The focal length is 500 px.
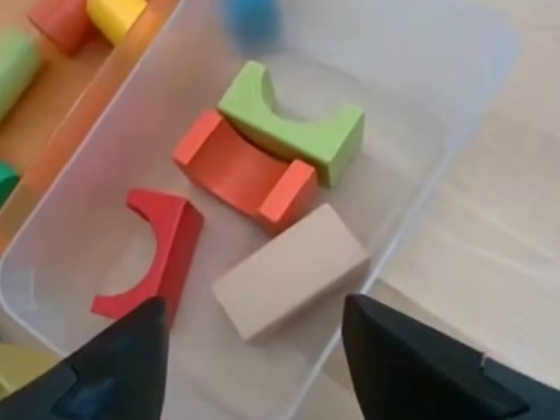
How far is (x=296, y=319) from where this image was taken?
22.8cm

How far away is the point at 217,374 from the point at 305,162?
0.105 meters

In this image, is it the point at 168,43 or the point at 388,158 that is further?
the point at 388,158

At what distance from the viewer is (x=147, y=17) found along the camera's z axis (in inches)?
8.34

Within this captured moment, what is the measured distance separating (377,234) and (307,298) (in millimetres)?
54

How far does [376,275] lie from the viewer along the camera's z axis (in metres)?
0.228

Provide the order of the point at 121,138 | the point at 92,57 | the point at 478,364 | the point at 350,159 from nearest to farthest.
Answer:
the point at 478,364, the point at 121,138, the point at 350,159, the point at 92,57

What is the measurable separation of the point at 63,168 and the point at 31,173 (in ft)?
0.045

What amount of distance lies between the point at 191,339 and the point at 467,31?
0.201 metres

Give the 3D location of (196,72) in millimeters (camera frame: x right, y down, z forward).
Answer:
(-41, -65, 238)

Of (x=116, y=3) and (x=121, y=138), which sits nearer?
(x=121, y=138)

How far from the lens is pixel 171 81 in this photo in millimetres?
226

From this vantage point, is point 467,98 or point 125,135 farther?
point 467,98

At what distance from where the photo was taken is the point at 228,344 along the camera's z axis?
0.229m

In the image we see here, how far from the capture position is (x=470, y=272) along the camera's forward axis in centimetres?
22.5

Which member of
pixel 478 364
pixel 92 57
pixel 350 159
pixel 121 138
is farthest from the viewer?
pixel 92 57

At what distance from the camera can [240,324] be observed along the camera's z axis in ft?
0.656

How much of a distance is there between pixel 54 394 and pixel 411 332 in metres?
0.057

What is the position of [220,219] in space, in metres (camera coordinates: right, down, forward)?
(-0.030, 0.005, 0.248)

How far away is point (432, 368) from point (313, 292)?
12.8 centimetres

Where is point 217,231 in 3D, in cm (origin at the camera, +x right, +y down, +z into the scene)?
(-3.2, 1.1, 24.7)

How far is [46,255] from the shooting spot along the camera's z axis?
20.3 cm

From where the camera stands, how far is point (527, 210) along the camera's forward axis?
0.755 ft
